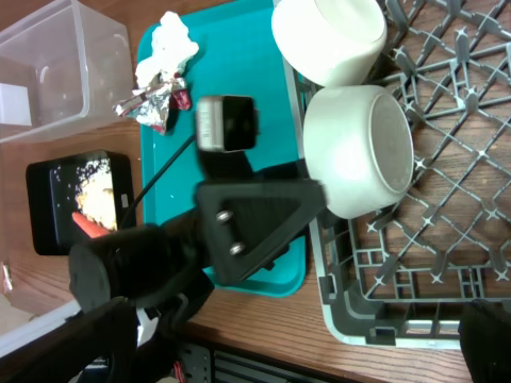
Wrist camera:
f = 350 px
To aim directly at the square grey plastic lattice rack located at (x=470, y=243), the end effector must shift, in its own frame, down.
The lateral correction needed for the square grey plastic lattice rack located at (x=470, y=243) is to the right.
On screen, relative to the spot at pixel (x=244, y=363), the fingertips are higher.
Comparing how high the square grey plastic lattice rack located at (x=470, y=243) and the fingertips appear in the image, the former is higher.
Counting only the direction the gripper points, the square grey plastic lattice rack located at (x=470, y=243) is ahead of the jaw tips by 24.3 centimetres.
